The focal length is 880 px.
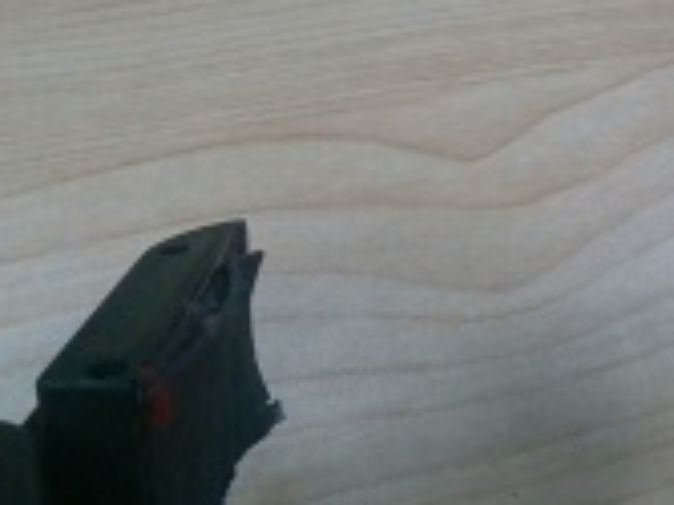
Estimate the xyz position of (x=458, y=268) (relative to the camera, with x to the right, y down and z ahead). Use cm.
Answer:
(1.9, 0.3, 13.6)

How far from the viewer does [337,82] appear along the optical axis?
0.156 m

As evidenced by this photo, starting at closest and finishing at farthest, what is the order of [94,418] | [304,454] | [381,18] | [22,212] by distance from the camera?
1. [94,418]
2. [304,454]
3. [22,212]
4. [381,18]

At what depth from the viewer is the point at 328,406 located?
0.411 ft

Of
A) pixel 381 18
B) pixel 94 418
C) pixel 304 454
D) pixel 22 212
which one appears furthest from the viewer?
pixel 381 18

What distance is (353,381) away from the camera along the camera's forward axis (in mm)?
127

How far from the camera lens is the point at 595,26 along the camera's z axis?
163 mm

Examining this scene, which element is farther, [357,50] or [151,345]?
[357,50]

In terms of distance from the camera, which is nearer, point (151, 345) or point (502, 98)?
point (151, 345)

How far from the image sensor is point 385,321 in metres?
0.132

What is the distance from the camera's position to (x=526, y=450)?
121 mm

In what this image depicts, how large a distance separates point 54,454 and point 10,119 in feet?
0.313

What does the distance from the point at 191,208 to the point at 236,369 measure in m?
0.057

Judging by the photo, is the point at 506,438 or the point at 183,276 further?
the point at 506,438

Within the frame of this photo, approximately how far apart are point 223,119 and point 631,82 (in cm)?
7.3

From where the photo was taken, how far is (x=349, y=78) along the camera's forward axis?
0.157 metres

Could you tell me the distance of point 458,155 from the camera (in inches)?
5.82

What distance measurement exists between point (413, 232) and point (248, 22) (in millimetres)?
54

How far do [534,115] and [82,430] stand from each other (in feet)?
0.346

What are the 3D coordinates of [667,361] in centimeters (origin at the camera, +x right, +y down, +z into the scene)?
(5.0, 1.6, 12.8)

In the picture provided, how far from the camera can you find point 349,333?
13.1 centimetres

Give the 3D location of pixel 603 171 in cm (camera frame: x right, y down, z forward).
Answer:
(4.5, -1.4, 14.6)
